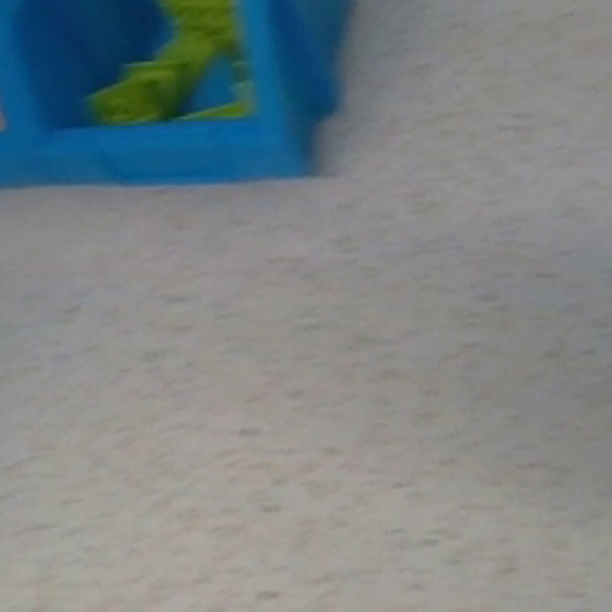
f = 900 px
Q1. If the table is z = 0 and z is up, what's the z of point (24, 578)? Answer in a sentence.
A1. It's 0.0 centimeters up.

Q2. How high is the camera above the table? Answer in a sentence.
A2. It's 35.4 centimeters up.

